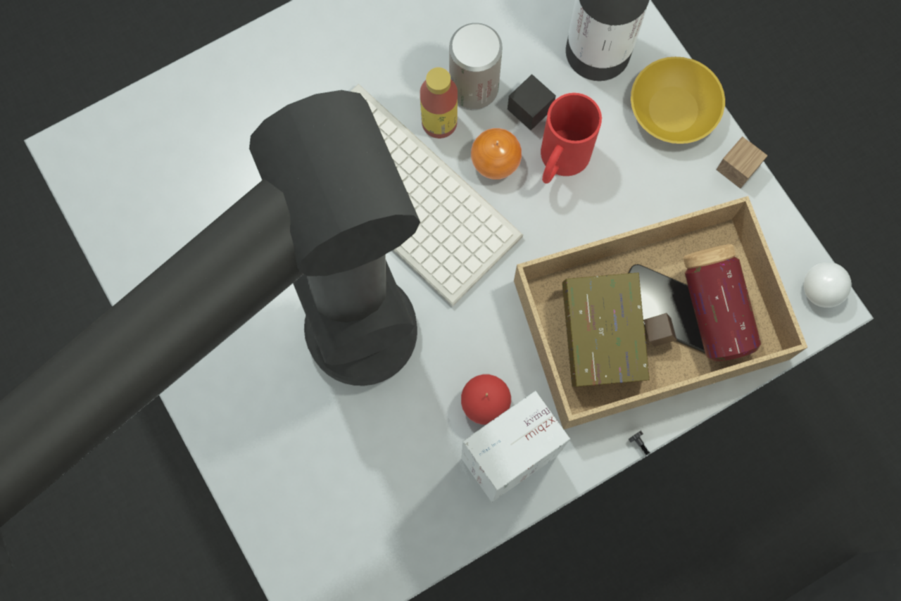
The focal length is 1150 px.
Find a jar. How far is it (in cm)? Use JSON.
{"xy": [721, 303], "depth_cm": 136.2}
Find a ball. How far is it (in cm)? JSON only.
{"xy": [827, 284], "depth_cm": 140.7}
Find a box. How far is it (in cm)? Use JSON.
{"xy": [513, 446], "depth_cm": 124.8}
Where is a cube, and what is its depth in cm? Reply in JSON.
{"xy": [659, 329], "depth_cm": 140.2}
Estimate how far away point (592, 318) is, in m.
1.38
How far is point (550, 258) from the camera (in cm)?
139.5
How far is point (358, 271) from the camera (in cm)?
105.8
